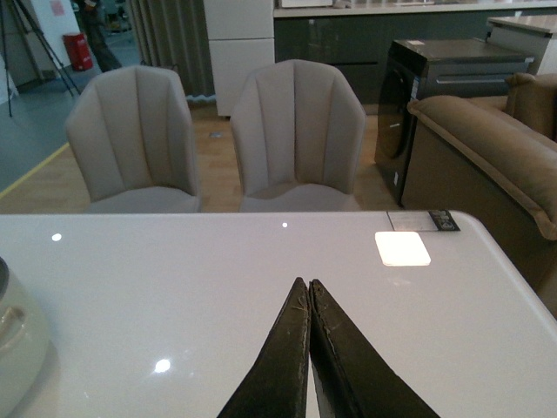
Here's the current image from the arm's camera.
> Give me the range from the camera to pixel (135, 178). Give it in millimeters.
Its depth is about 1452 mm.
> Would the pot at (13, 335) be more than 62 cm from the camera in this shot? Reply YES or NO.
NO
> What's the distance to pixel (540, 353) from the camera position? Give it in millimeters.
Pixel (540, 353) sits about 479 mm away.
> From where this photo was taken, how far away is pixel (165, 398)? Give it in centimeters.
The camera is 42.4 cm from pixel (165, 398).
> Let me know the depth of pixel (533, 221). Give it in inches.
Depth: 40.1 in.
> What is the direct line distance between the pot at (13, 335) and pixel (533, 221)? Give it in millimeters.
Close to 1235 mm.
